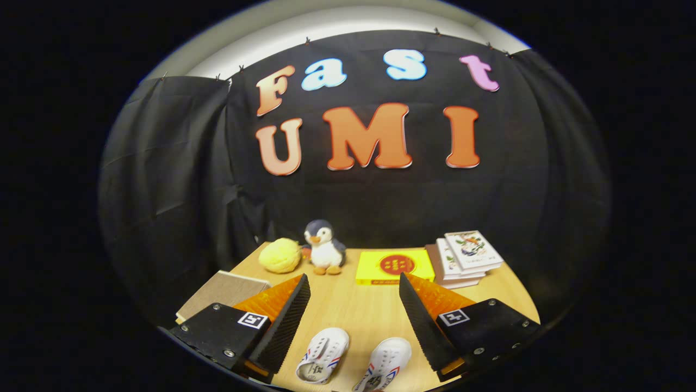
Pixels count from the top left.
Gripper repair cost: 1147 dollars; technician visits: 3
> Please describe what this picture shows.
The picture shows a wide-angle view of a table holding a pair of shoes, a plush penguin, a round fluffy object, a box and some books, with gripper fingers in the foreground and large letters on a dark curtain behind.
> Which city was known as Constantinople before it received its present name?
The city formerly known as Constantinople is Istanbul.
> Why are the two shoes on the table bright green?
The two shoes on the table are not bright green; they are mainly white.
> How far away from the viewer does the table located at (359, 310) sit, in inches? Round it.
16 inches, roughly.
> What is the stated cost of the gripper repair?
The stated cost of the gripper repair is 1147 dollars.
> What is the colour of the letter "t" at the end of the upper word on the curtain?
Pink or light purple
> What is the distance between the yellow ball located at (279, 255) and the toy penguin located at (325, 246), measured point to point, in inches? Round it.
Approximately 7 inches.
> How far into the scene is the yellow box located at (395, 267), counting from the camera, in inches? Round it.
Depth: 22 inches.
